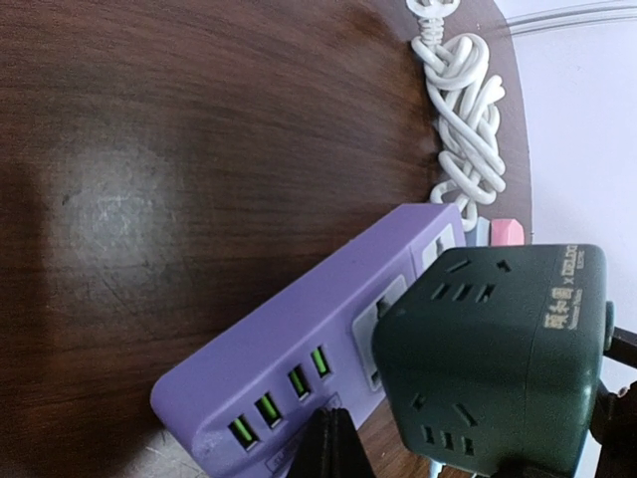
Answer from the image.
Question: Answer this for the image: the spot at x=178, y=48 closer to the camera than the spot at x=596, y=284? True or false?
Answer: false

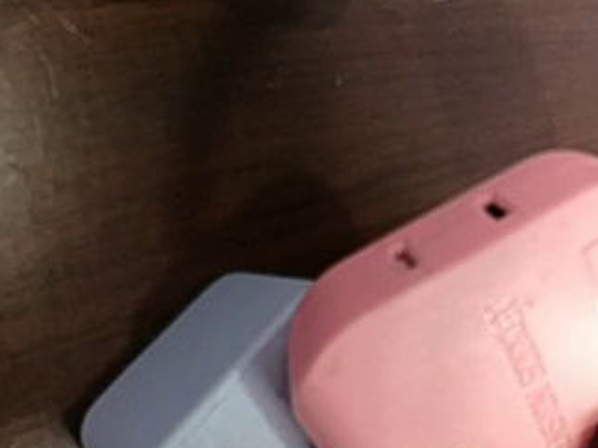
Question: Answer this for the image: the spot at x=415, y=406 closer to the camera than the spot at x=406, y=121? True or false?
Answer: true

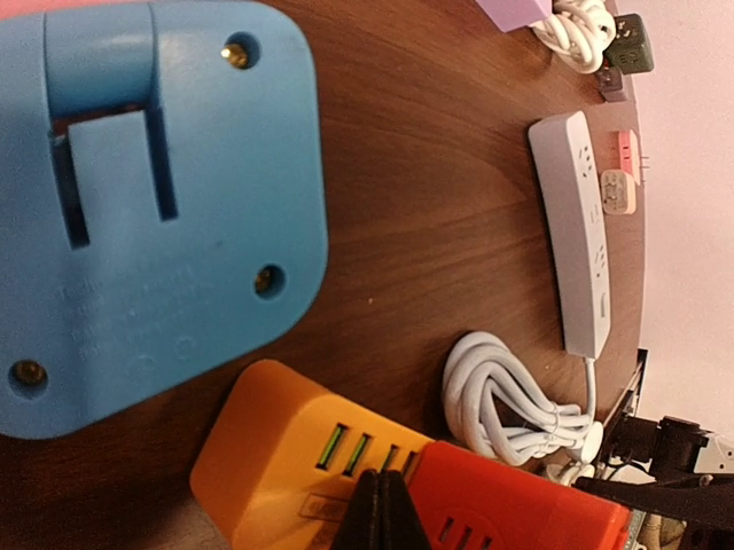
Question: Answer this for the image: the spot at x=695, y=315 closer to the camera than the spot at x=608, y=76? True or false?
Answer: false

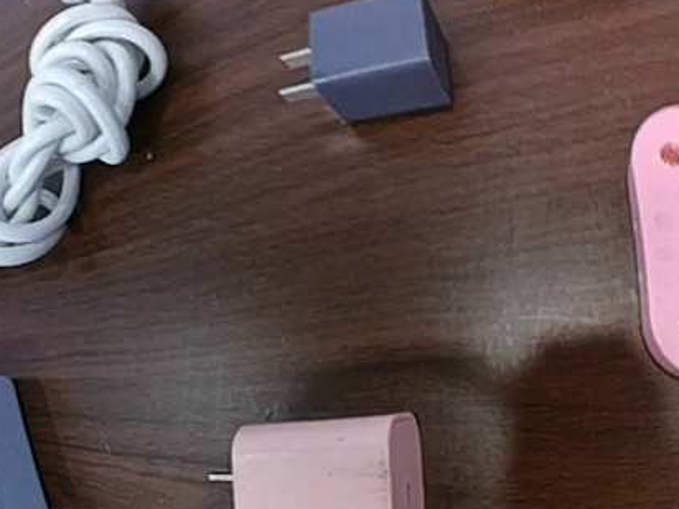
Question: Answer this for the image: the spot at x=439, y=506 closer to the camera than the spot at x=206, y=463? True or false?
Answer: true

